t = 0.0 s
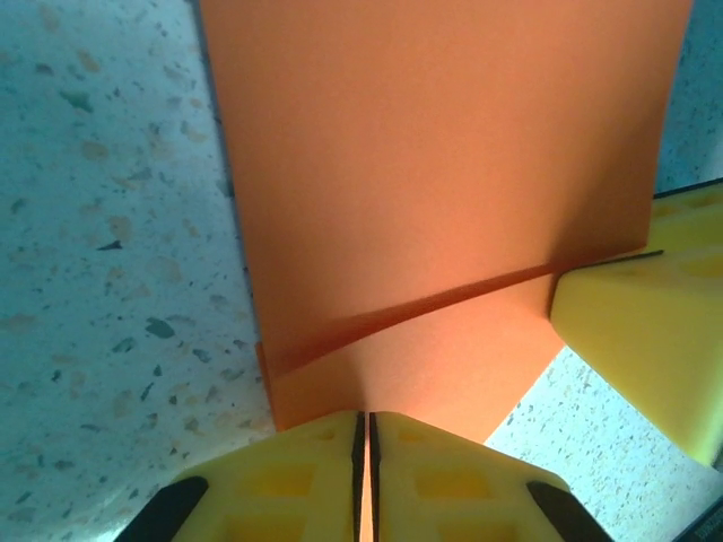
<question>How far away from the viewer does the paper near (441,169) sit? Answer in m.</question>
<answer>Close to 0.089 metres.</answer>
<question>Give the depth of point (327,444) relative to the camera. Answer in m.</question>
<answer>Somewhere near 0.073 metres.</answer>
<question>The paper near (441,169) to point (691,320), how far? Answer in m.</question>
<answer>About 0.053 metres, straight-line.</answer>
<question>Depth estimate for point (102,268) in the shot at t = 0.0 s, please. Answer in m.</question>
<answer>Roughly 0.067 metres from the viewpoint.</answer>
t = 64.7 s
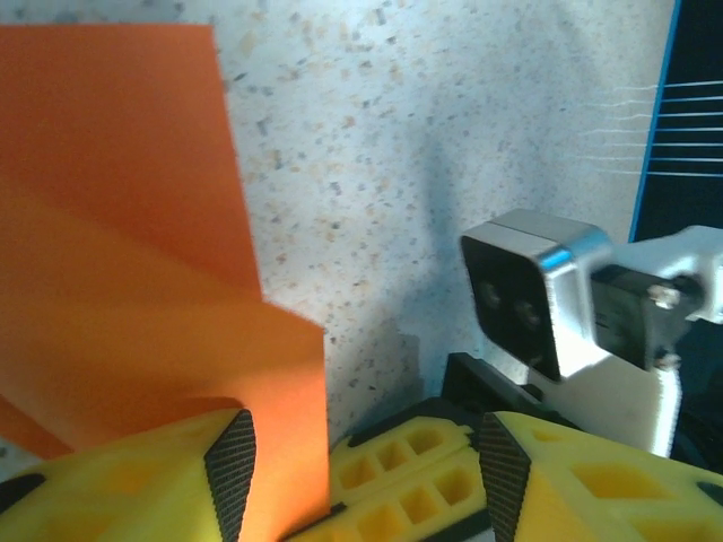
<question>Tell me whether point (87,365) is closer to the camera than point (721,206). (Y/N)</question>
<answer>Y</answer>
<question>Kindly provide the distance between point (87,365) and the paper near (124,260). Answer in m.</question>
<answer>My estimate is 0.019 metres.</answer>
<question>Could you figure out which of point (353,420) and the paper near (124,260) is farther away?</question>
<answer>Probably point (353,420).</answer>
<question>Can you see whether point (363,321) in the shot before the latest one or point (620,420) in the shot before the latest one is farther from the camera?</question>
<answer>I think point (620,420) in the shot before the latest one.</answer>
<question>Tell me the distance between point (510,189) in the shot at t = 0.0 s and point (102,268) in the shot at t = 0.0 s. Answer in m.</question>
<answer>Straight line: 0.082 metres.</answer>
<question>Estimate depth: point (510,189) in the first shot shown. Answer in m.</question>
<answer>Its depth is about 0.099 metres.</answer>
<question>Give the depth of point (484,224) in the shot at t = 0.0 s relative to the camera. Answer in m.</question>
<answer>I'd say 0.098 metres.</answer>
